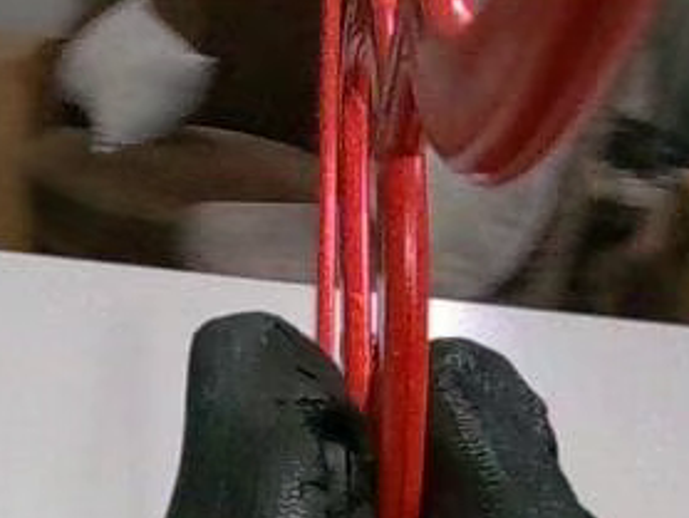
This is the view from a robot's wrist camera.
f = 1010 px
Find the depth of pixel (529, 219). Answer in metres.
1.184 m
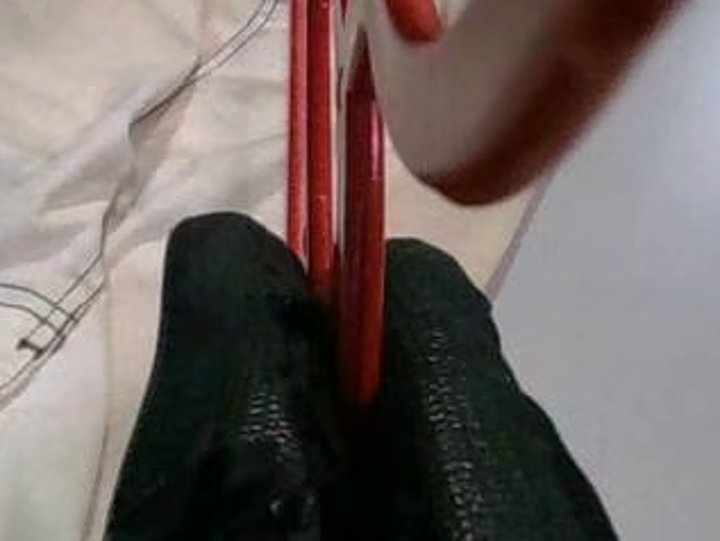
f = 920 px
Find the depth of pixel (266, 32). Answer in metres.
0.457 m
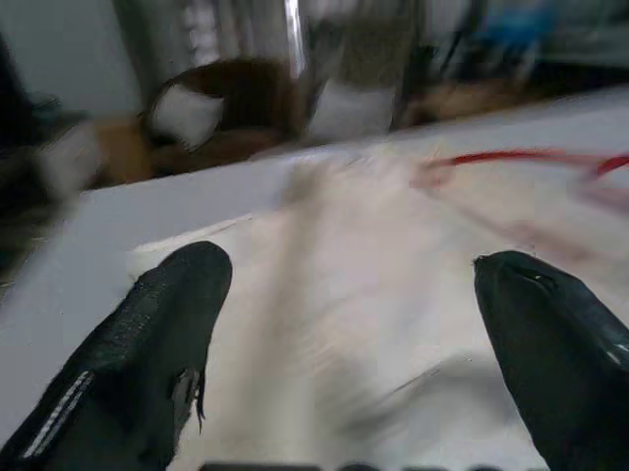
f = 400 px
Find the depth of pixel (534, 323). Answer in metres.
0.076 m
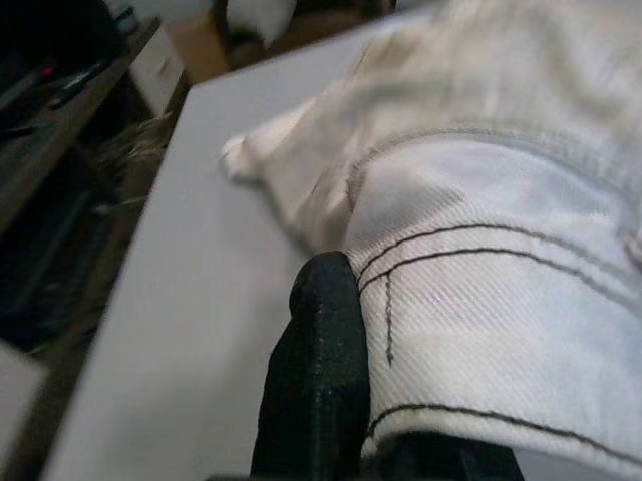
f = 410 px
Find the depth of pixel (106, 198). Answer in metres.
0.975 m
